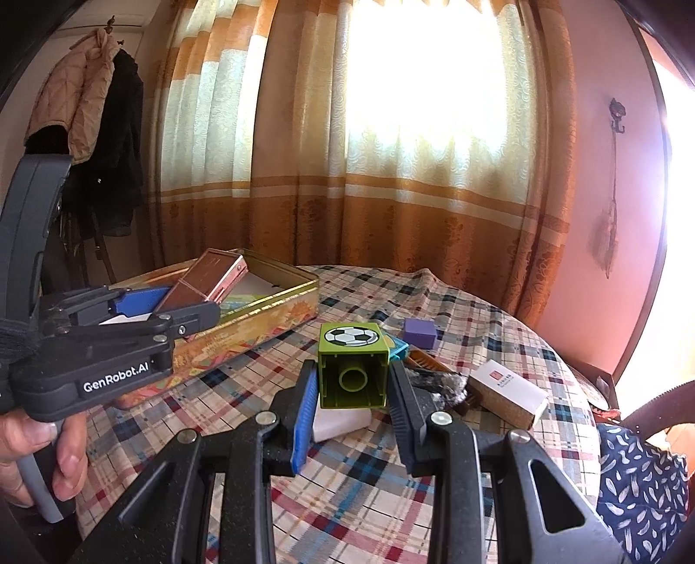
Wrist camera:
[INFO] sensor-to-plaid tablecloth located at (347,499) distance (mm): 134
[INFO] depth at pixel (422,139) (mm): 607
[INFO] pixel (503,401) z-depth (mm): 190
